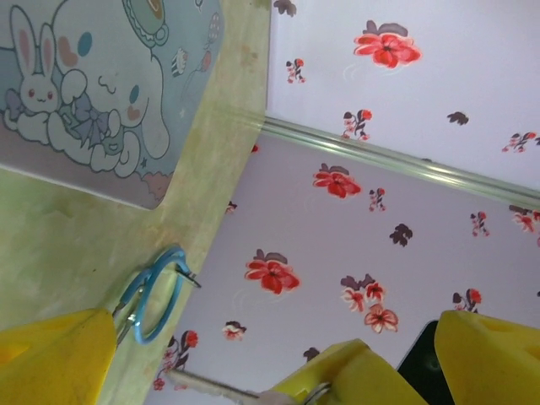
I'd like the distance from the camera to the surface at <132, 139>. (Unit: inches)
Close to 6.0in.

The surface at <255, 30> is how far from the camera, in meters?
I'd say 0.524m.

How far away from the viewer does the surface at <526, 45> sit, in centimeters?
Around 52.1cm.

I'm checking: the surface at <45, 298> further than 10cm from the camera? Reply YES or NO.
YES

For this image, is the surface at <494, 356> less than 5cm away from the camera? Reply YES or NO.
NO

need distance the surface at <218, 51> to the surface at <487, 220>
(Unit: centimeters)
That's roughly 80.7cm.

